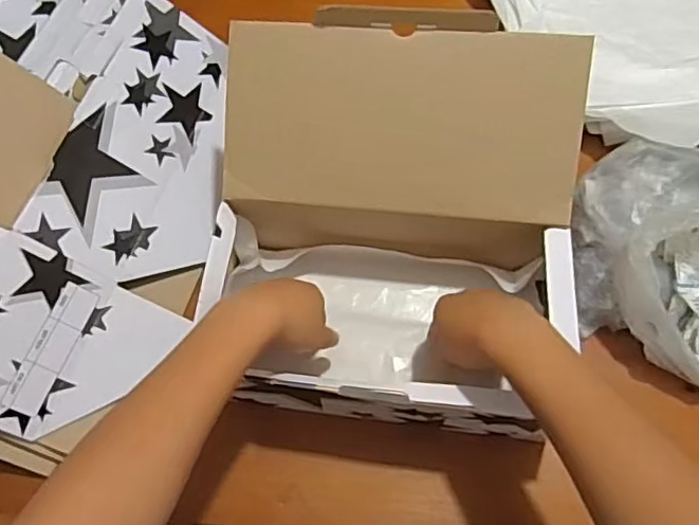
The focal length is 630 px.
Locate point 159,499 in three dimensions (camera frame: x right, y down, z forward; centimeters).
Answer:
(-9.7, 11.7, 32.0)

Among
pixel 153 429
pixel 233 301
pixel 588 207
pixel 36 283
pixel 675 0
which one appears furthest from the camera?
pixel 675 0

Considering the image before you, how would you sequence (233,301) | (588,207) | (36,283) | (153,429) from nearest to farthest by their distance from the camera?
1. (153,429)
2. (233,301)
3. (36,283)
4. (588,207)

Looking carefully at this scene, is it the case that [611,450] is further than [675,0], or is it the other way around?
[675,0]

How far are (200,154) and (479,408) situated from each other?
0.345 m

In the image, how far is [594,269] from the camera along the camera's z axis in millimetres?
564

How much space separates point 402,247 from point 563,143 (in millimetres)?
163

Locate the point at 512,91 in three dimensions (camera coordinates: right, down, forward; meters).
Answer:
(0.124, -0.134, 0.489)

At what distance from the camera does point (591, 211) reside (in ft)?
1.847

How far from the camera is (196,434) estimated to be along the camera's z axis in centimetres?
35.0

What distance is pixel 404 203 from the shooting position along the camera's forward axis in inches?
21.38

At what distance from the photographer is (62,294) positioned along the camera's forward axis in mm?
519

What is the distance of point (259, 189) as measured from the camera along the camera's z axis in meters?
0.527

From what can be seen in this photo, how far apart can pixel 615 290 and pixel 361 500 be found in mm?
266

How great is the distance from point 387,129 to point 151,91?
9.31 inches

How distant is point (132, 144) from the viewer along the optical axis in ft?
1.844

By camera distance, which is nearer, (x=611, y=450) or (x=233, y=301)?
(x=611, y=450)

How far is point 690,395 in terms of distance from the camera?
553mm

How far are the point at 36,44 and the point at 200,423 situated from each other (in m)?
0.401

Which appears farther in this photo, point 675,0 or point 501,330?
point 675,0

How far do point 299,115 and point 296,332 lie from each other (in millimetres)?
184

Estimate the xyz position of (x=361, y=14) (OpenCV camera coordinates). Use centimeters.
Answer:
(0.8, -19.4, 47.5)

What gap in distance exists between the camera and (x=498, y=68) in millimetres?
483
